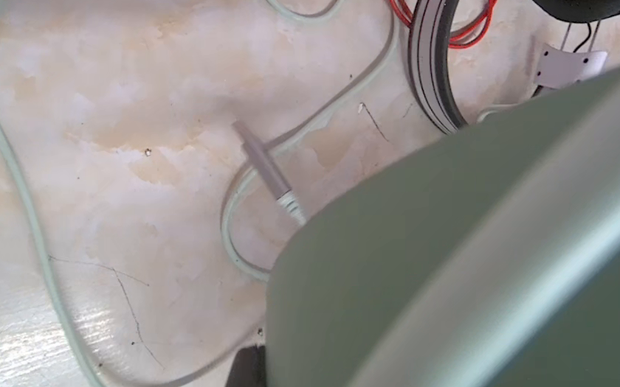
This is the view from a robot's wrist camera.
Of the two, pixel (x=469, y=63) and the headband at pixel (x=429, y=45), which is closest to the camera? Tell me briefly.
Answer:
the headband at pixel (x=429, y=45)
Give me the range from the camera to pixel (x=178, y=180). Answer in a sentence.
Answer:
I'd say 26.9 cm.
Between pixel (x=363, y=1) and pixel (x=1, y=194), which is at greater depth? Answer in a sentence.
Answer:
Pixel (x=363, y=1) is the more distant one.
What's the straight distance from pixel (x=363, y=1) over to the headband at pixel (x=429, y=45)? Tell me briefly.
Answer:
Roughly 5.0 cm in a straight line.
What's the as-the-crow-flies distance from pixel (x=238, y=192) to pixel (x=1, y=194)? Answer in a sentence.
Answer:
I get 12.1 cm.
Along the optical axis, what's the offset from pixel (x=63, y=132) to pixel (x=238, y=192)? Tell me briefly.
Answer:
By about 6.0 cm.
